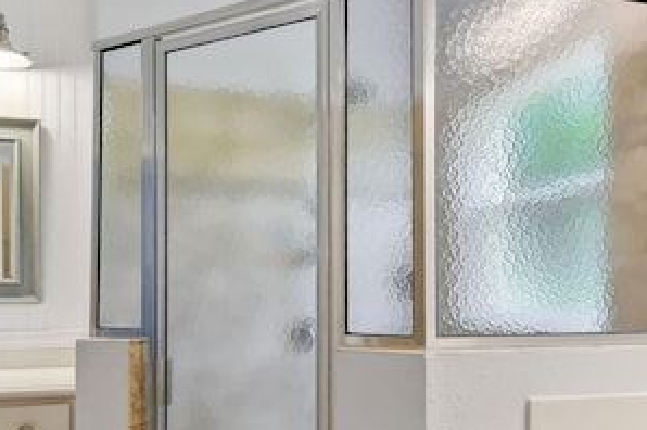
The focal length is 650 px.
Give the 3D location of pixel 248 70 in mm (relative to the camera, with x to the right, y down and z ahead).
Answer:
(-185, -345, 1675)

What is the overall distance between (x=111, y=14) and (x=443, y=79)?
5.64 feet

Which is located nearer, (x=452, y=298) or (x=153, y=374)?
(x=452, y=298)

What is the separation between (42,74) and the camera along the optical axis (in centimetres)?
273

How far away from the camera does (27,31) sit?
2733mm

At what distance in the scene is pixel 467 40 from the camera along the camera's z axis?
1464 mm

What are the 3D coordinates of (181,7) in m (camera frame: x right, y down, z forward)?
(-0.57, -0.81, 2.76)

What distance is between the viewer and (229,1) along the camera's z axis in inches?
112

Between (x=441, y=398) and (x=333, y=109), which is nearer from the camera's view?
(x=441, y=398)

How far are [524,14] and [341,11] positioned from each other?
0.40 metres

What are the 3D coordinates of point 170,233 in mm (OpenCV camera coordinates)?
(-402, 56, 1712)

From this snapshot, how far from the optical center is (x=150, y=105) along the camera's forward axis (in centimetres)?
178

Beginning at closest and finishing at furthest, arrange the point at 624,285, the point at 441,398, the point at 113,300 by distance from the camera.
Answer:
the point at 441,398 → the point at 624,285 → the point at 113,300

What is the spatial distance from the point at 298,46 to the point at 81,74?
1.49 m

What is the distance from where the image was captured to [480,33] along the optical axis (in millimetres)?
1479

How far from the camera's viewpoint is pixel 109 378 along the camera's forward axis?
1668mm

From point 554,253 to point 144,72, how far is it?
45.4 inches

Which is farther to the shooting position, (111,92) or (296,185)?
(111,92)

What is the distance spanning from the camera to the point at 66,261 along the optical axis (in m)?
2.64

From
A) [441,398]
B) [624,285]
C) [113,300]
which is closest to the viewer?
[441,398]

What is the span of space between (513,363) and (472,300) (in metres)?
0.16

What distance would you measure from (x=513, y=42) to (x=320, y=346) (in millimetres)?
800

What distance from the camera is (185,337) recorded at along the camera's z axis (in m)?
1.66
